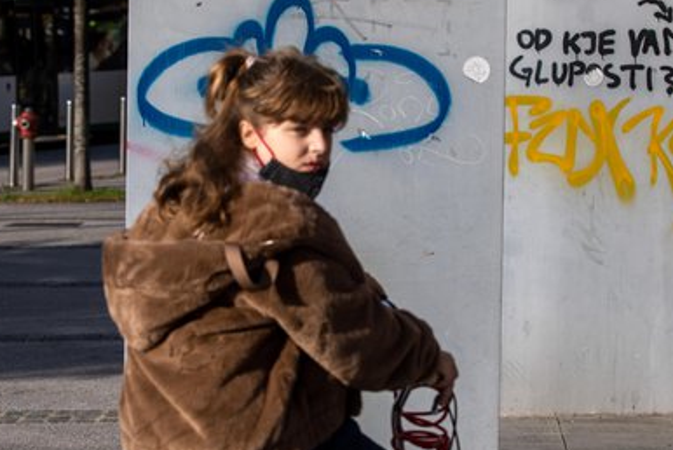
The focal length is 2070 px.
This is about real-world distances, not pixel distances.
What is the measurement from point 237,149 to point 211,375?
0.50 m

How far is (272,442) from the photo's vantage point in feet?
14.0

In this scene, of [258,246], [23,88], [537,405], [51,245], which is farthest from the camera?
[23,88]

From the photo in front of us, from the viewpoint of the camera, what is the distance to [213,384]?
13.9 feet

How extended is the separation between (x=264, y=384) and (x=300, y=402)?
0.10 metres

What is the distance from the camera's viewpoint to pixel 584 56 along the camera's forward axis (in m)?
10.3

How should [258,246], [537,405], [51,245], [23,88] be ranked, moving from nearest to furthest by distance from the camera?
[258,246] → [537,405] → [51,245] → [23,88]

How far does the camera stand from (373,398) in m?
7.14

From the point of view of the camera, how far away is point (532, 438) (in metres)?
9.73

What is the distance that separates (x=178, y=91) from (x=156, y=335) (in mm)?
3007

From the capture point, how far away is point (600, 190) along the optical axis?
10.3 m

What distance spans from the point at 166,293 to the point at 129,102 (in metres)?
3.03

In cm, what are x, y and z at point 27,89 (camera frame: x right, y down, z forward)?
(-550, -240, 3712)

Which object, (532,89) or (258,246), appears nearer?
(258,246)

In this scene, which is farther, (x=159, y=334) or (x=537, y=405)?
(x=537, y=405)

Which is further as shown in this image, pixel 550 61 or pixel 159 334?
pixel 550 61

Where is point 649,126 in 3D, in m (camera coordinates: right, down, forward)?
(1.56, -0.49, 10.29)

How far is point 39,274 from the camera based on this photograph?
1717 centimetres

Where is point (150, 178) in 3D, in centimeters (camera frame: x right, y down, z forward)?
(-64, -16, 718)

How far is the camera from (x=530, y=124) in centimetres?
1037

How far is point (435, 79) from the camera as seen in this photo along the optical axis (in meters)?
7.18

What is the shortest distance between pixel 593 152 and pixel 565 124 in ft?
0.65

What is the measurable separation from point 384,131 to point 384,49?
0.93 ft
